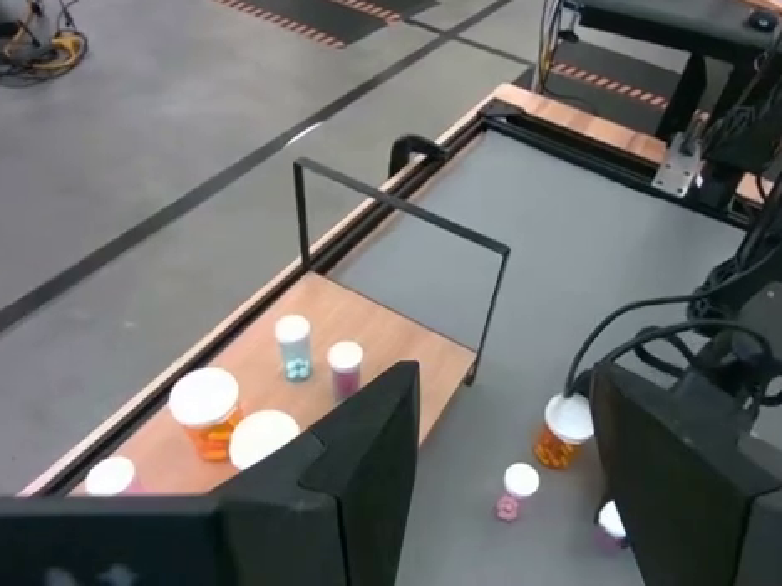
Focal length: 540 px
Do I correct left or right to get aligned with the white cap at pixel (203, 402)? left
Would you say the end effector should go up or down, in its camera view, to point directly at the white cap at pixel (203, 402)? down
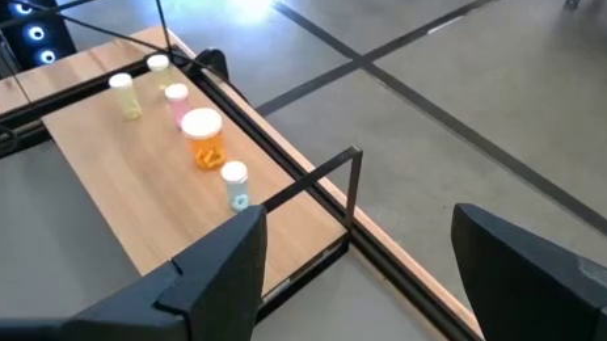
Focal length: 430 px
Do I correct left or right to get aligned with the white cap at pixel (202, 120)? left
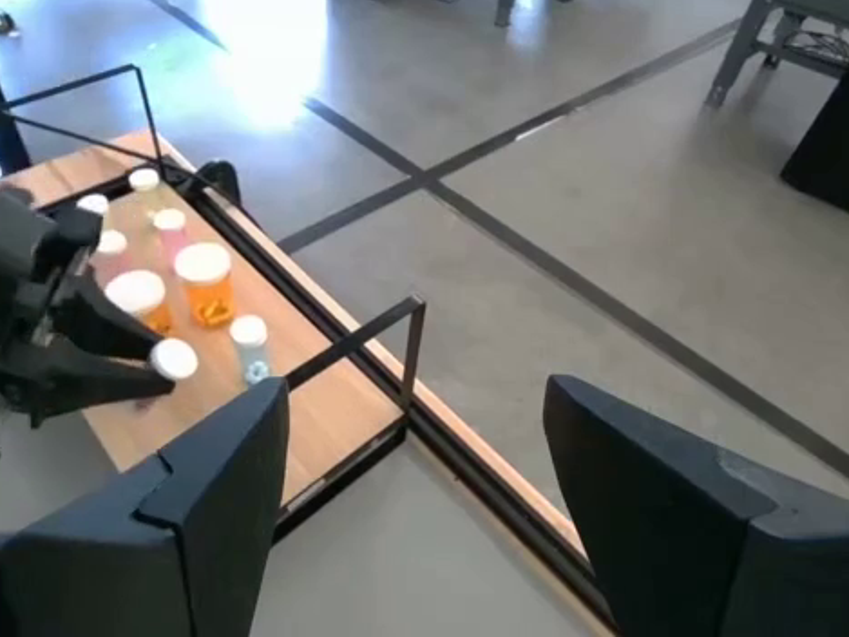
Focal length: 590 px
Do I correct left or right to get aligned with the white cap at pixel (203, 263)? left
